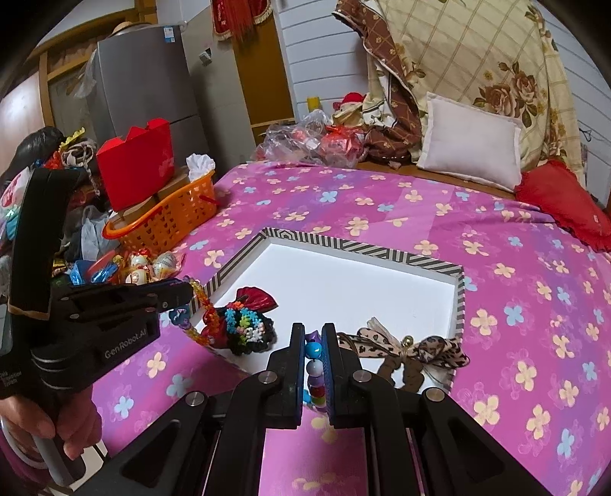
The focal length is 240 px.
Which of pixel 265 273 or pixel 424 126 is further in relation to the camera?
pixel 424 126

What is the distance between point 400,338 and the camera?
0.249m

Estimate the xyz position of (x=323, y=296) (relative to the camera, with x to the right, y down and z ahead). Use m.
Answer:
(0.021, 0.034, 0.316)

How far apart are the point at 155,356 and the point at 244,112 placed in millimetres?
1456

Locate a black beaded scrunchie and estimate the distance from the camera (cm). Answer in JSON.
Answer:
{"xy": [248, 327], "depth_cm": 27.3}

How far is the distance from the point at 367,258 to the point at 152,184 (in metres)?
0.491

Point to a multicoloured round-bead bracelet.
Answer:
(315, 377)

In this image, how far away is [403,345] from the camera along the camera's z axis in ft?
0.739

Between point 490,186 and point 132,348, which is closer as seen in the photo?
point 132,348

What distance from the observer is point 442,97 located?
0.640 metres

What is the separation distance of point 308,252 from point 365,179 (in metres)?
0.347

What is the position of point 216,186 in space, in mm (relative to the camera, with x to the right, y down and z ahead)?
(-293, -273, 685)

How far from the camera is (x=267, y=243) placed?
42.1 centimetres

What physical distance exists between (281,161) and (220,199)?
0.302 meters

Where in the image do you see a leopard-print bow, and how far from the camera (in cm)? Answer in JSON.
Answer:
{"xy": [416, 351], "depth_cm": 20.6}

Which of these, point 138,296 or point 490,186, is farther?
point 490,186

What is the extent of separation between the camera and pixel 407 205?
18.34 inches

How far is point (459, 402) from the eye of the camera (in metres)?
0.177

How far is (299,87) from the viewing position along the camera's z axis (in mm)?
960

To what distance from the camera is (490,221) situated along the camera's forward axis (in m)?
0.366
